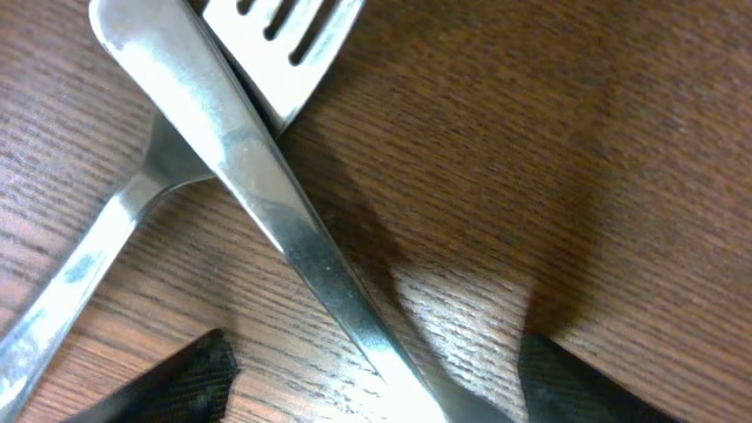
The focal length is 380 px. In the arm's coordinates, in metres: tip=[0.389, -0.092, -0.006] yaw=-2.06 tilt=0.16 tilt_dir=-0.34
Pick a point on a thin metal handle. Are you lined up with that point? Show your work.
Thin metal handle: at (32, 341)
Going straight down, the gripper lands at: (371, 348)
Gap right in the picture ≈ -0.092 m
Gap up in the picture ≈ -0.004 m
Picture right, in the arm's axes = (cos(yaw), sin(yaw)) = (cos(-2.06), sin(-2.06)) = (-0.470, -0.883)
Picture up, in the arm's axes = (-sin(yaw), cos(yaw)) = (0.883, -0.470)
Move = gap right × picture right + gap up × picture up = -0.092 × (-0.470, -0.883) + (-0.004) × (0.883, -0.470) = (0.040, 0.083) m
Goal = tip + move = (0.389, -0.092) + (0.040, 0.083) = (0.429, -0.009) m
Length of the move = √(0.040² + 0.083²) = 0.092 m
Lined up (within 0.02 m)? 0.092 ≥ 0.02, so no
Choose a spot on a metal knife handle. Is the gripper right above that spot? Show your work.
Metal knife handle: at (153, 34)
Going straight down, the gripper lands at: (371, 348)
Gap right in the picture ≈ -0.043 m
Gap up in the picture ≈ 0.072 m
Picture right, in the arm's axes = (cos(yaw), sin(yaw)) = (cos(-2.06), sin(-2.06)) = (-0.470, -0.883)
Picture up, in the arm's axes = (-sin(yaw), cos(yaw)) = (0.883, -0.470)
Move = gap right × picture right + gap up × picture up = -0.043 × (-0.470, -0.883) + 0.072 × (0.883, -0.470) = (0.084, 0.004) m
Goal = tip + move = (0.389, -0.092) + (0.084, 0.004) = (0.473, -0.088) m
Length of the move = √(0.084² + 0.004²) = 0.084 m
Lined up (within 0.02 m)? 0.084 ≥ 0.02, so no
